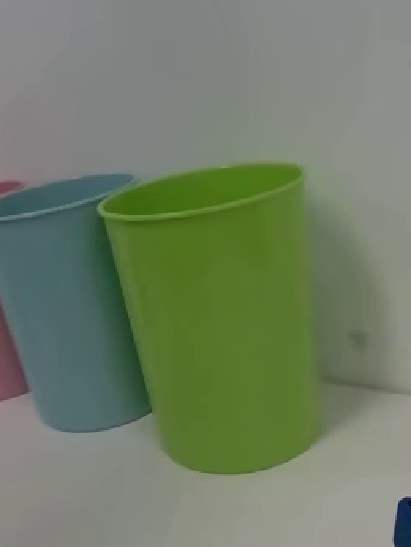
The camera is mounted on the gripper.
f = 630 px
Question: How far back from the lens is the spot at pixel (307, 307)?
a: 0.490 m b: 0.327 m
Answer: a

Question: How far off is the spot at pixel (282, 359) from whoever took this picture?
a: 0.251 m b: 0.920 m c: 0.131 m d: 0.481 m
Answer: d

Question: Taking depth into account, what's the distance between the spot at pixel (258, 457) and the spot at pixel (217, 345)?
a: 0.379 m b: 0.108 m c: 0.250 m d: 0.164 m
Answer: b

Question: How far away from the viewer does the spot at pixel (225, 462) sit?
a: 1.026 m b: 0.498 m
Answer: b

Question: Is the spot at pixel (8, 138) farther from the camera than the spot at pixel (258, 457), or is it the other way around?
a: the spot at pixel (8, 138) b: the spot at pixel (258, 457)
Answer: a

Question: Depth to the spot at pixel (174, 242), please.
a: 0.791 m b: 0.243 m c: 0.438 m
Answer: c

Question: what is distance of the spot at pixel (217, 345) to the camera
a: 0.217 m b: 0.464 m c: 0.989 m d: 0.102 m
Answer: b

